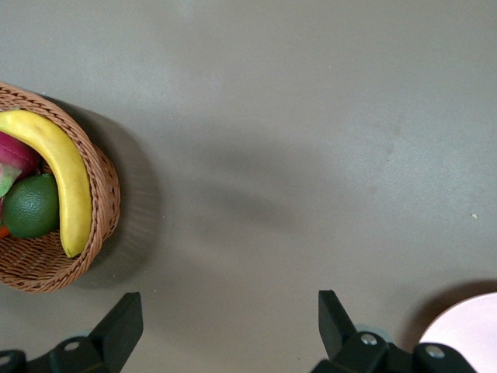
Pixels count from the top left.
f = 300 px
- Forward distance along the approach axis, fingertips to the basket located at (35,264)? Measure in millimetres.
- Roughly 235 millimetres ahead of the tips.
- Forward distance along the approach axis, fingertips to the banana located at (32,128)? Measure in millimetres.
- Roughly 193 millimetres ahead of the tips.
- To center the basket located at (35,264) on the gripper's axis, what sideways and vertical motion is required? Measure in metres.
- It's 0.278 metres to the left and 0.071 metres down.
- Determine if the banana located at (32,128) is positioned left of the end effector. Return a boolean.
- true
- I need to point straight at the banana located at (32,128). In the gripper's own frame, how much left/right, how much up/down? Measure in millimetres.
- Aligning the claw with the banana located at (32,128) in the gripper frame takes 237 millimetres to the left and 106 millimetres up.
